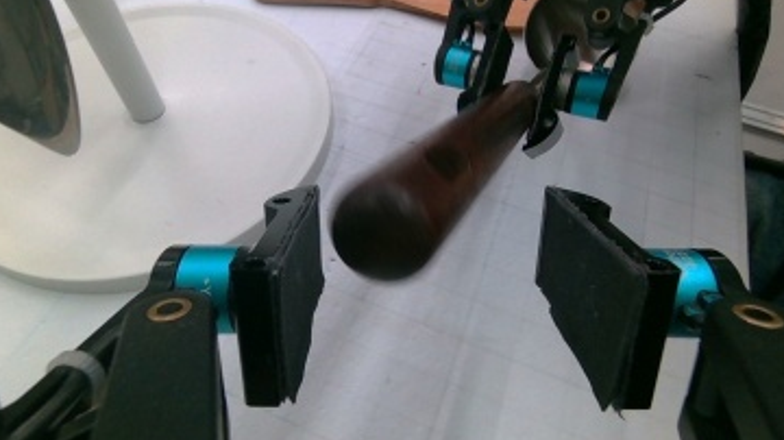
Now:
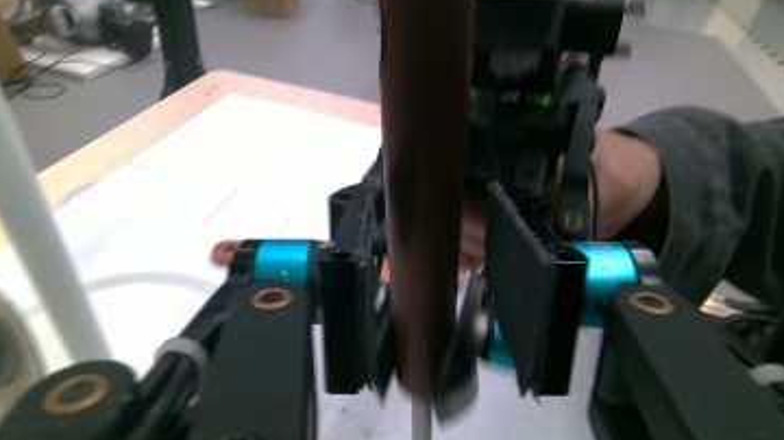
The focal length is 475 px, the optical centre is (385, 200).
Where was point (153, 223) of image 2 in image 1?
out of view
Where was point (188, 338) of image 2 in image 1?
on the gripper
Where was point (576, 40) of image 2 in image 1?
out of view
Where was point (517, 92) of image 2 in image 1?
out of view
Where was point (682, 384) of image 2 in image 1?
on the gripper
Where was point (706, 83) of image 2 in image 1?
out of view
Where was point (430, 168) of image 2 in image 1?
moved
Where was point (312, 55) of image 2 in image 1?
out of view
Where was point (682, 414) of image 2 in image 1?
on the gripper
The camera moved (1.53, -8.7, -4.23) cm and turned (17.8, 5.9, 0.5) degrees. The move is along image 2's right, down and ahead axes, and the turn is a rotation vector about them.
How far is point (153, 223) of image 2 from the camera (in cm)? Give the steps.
Same point in image 1: out of view, so can't triangulate
Depth by eye ~ 43.3 cm
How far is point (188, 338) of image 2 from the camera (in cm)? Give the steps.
Same point in image 1: it moves with the camera, so can't triangulate
Depth by eye ~ 6.9 cm
